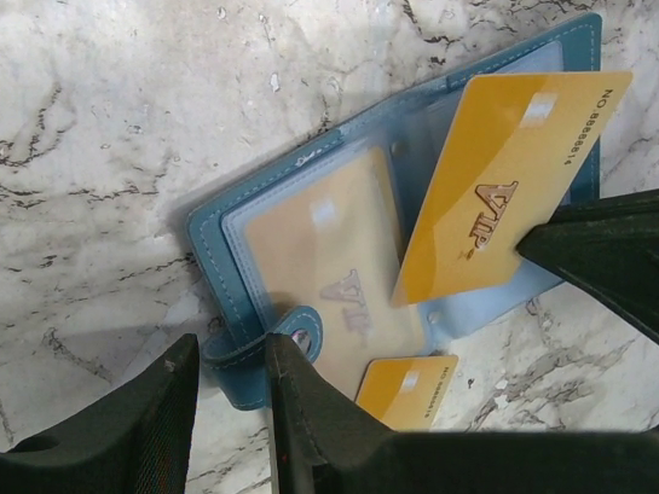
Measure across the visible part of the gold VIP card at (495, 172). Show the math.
Actual size ≈ 8.1 cm
Edges: (420, 300), (554, 74)
Size in the image = sqrt((554 - 420)^2 + (300 - 74)^2) = 263 px
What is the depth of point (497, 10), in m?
0.181
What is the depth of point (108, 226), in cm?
14.0
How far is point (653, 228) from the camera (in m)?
0.162
